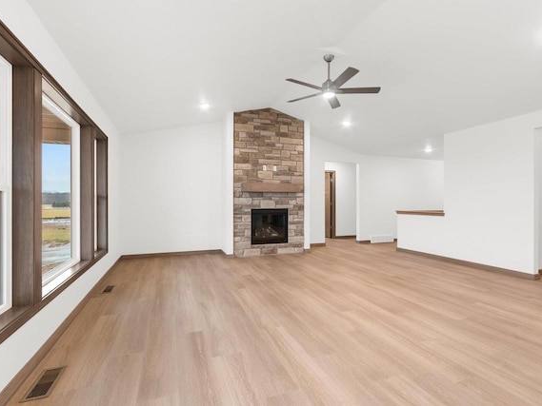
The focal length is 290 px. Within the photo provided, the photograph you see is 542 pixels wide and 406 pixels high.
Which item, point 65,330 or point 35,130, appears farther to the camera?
point 65,330

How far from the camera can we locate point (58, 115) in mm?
3021

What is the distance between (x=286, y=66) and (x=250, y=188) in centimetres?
252

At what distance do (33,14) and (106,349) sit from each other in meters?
2.40

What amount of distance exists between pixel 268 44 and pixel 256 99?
206cm

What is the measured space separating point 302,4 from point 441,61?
1.93m

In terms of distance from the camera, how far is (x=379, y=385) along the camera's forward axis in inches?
68.7

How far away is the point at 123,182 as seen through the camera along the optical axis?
19.1 ft

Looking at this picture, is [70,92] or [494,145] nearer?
[70,92]

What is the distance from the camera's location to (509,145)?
4410 mm

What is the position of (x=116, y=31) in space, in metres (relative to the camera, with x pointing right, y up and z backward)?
(-1.25, 1.40, -2.46)

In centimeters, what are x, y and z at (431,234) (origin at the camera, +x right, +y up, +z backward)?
(325, -64, -582)

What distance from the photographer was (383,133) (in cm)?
636

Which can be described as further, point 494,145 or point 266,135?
point 266,135

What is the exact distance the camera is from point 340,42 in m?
3.50

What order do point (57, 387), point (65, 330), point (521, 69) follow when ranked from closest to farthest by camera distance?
point (57, 387) → point (65, 330) → point (521, 69)

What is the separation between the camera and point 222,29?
2815mm

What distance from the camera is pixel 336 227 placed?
348 inches

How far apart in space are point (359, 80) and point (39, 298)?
175 inches

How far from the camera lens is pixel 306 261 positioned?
18.0ft

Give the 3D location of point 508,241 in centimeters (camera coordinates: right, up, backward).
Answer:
(370, -59, -442)

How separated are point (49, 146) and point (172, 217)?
3077 millimetres

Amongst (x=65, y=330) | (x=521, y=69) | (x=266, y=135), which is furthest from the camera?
(x=266, y=135)
